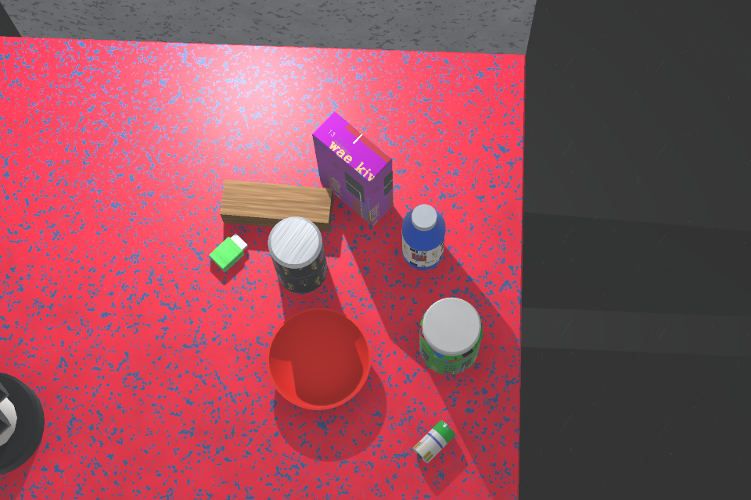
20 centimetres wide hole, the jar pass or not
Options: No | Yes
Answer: Yes
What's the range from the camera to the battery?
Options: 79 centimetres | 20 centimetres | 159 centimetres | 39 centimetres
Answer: 159 centimetres
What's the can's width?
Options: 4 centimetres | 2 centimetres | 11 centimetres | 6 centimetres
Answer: 6 centimetres
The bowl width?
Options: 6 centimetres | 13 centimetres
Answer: 13 centimetres
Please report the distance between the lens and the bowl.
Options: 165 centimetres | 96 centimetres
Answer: 165 centimetres
